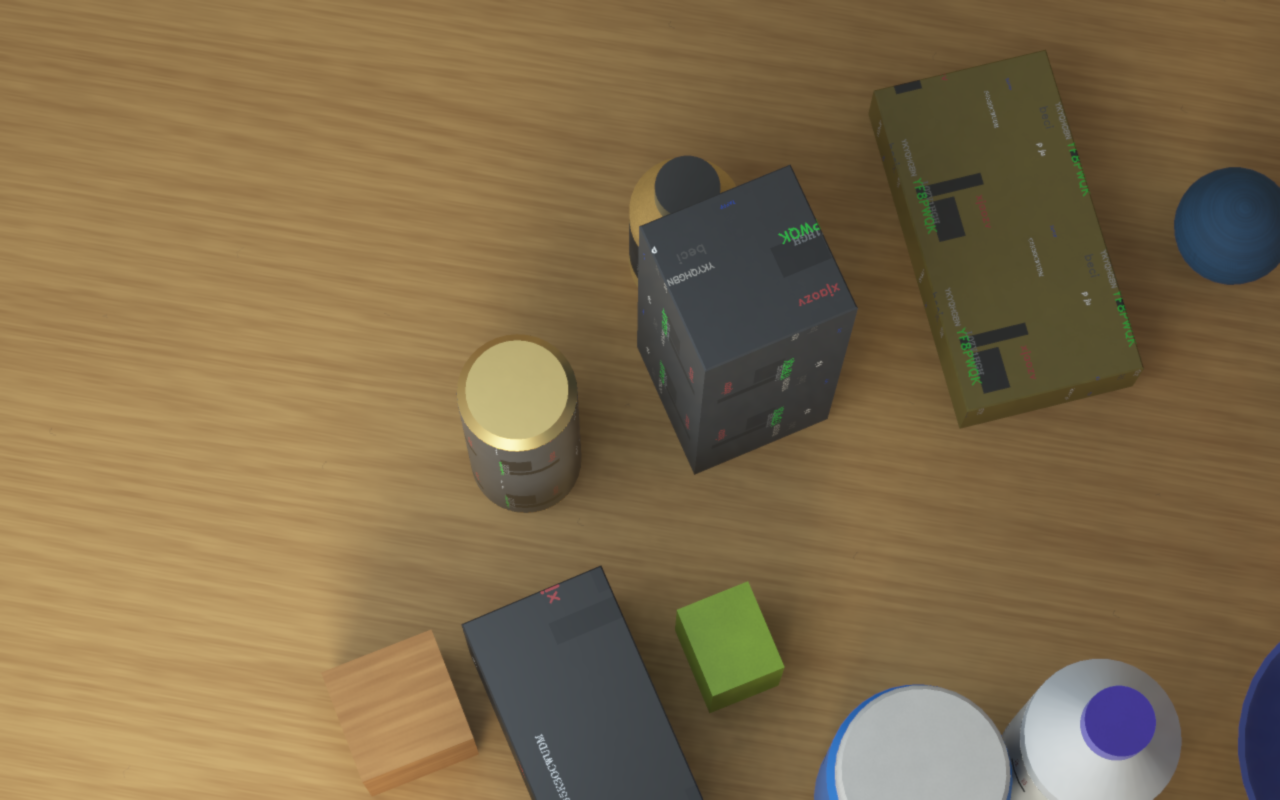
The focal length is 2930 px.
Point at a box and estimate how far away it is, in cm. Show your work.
Location: (1004, 239)
Opposite edges: (957, 71), (1053, 405)
Size in the image = sqrt((1053 - 957)**2 + (405 - 71)**2) = 348 px
Real size ~ 17.0 cm
Distance = focal length * real size / size in the image = 2930 * 17.0 / 348 = 143.1 cm
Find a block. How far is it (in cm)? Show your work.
Location: (728, 647)
Opposite edges: (689, 663), (768, 630)
Size in the image = sqrt((768 - 689)**2 + (663 - 630)**2) = 86 px
Real size ~ 3.9 cm
Distance = focal length * real size / size in the image = 2930 * 3.9 / 86 = 132.9 cm
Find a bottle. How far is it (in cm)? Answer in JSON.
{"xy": [1094, 736], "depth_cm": 123.0}
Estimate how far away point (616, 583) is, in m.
1.398
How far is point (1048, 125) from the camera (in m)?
1.422
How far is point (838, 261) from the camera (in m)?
1.439
